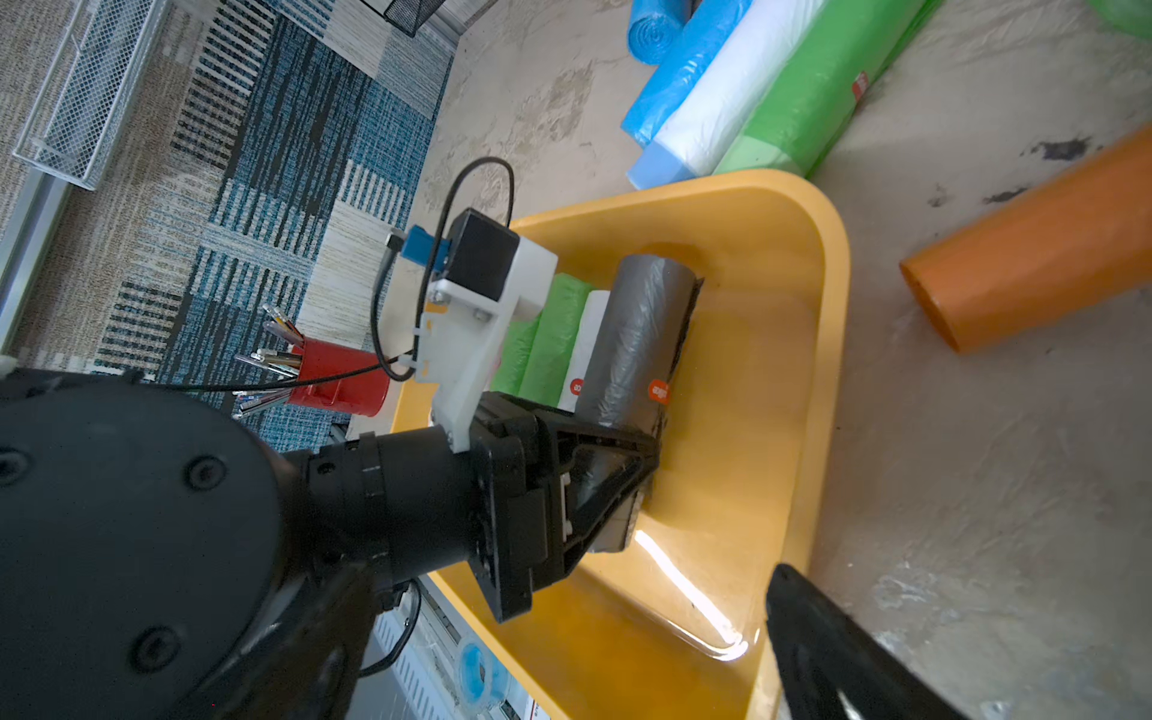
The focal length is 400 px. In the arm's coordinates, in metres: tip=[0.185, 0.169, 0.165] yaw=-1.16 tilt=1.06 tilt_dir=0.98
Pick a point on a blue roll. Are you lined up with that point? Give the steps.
Blue roll: at (669, 96)
Where the gripper would land if lowered straight down: (789, 556)
Offset right in the picture ~ -0.015 m
Offset up in the picture ~ 0.268 m
Picture right, in the arm's axes = (cos(yaw), sin(yaw)) = (cos(-1.16), sin(-1.16)) = (0.399, -0.917)
Picture up, in the arm's axes = (-sin(yaw), cos(yaw)) = (0.917, 0.399)
Move = offset right * picture right + offset up * picture up = -0.015 * (0.399, -0.917) + 0.268 * (0.917, 0.399) = (0.240, 0.121) m
Goal = tip + move = (0.185, 0.169) + (0.240, 0.121) = (0.425, 0.290) m
Length of the move = sqrt(0.240**2 + 0.121**2) = 0.269 m
Lined up (within 0.02 m)? 0.269 >= 0.02, so no
